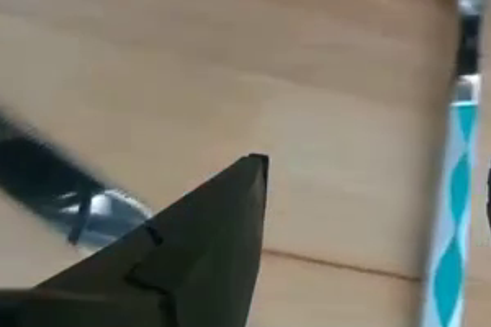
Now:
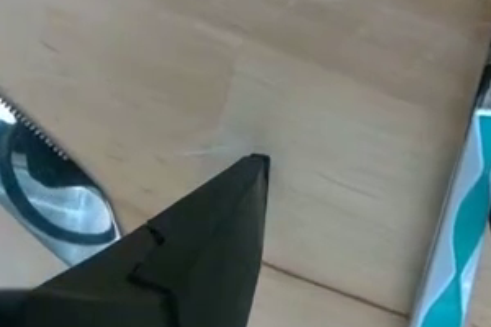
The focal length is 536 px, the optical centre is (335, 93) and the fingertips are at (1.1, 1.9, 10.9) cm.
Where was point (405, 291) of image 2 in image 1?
[412, 259]
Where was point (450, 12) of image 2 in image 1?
[417, 34]
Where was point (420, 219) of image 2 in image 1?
[415, 198]
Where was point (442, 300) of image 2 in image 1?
[446, 257]
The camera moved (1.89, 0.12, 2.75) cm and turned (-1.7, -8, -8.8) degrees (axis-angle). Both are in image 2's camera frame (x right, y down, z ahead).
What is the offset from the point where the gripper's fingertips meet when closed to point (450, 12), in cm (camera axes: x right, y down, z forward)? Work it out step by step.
Same point in image 1: (417, 34)
Lens distortion: small
Corrected for the turn = (417, 34) rotated by (1.7, 8, 8.8) degrees = (506, 35)
Shift in x = 506 - 450 = 56 px
Pixels from centre = 506 - 335 = 171 px
Depth = (focal length · move right - pixels from centre · move ahead) / shift = (536 · 1.89 - 171 · 2.75) / 56 = (1013.04 - 470.25) / 56 = 542.79 / 56 = 9.7 cm
Right of the camera = (x - centre x) · depth / focal length = (450 - 335) · 9.7 / 536 = 2.1 cm
Down from the camera = (y - centre y) · depth / focal length = (12 - 93) · 9.7 / 536 = -1.5 cm
Offset = (right, down, depth) - fingertips = (2.1, -1.5, 9.7) - (1.1, 1.9, 10.9) = (1.0, -3.4, -1.2) cm
Between the fingers? no
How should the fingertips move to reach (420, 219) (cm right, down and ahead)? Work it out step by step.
Same point in image 1: (415, 198)
Lens distortion: small
Corrected for the turn = (415, 198) rotated by (1.7, 8, 8.8) degrees = (476, 201)
Shift in x = 476 - 420 = 56 px
Pixels from centre = 476 - 335 = 141 px
Depth = (focal length · move right - pixels from centre · move ahead) / shift = (536 · 1.89 - 141 · 2.75) / 56 = (1013.04 - 387.75) / 56 = 625.29 / 56 = 11.2 cm
Right of the camera = (x - centre x) · depth / focal length = (420 - 335) · 11.2 / 536 = 1.8 cm
Down from the camera = (y - centre y) · depth / focal length = (219 - 93) · 11.2 / 536 = 2.6 cm
Offset = (right, down, depth) - fingertips = (1.8, 2.6, 11.2) - (1.1, 1.9, 10.9) = (0.7, 0.7, 0.3) cm
Between the fingers? yes
